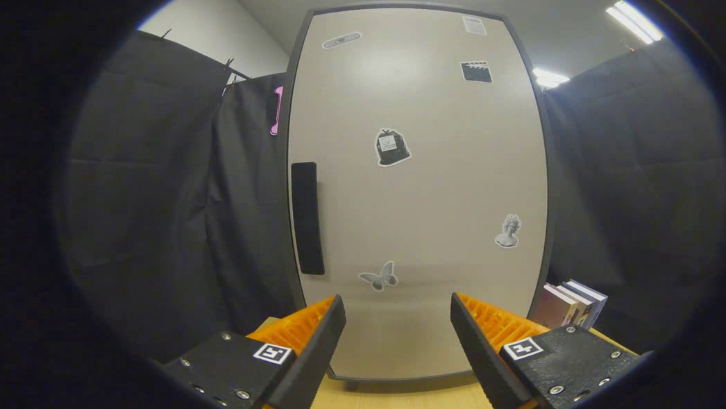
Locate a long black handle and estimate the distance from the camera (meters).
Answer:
(307, 217), 0.250 meters

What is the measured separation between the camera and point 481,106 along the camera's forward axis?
0.776 feet

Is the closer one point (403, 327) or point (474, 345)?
point (474, 345)

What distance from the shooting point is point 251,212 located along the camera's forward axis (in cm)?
99.9

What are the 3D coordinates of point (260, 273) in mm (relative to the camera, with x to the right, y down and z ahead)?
(-506, 374, 978)

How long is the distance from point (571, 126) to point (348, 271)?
1058 mm

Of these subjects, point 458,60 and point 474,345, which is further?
point 458,60

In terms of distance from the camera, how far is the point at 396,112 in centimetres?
25.1

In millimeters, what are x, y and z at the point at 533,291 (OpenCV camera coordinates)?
(256, 161, 255)

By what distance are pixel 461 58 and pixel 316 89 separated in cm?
20.5

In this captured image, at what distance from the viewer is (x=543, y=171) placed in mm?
234

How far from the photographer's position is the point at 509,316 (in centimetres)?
8.5

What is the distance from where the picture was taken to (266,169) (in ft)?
3.292

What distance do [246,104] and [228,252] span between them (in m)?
0.873

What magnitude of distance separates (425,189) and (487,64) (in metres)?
0.233

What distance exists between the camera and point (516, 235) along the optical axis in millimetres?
249

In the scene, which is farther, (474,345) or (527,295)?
(527,295)

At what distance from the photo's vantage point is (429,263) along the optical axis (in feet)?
0.876

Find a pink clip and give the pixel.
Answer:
(276, 110)
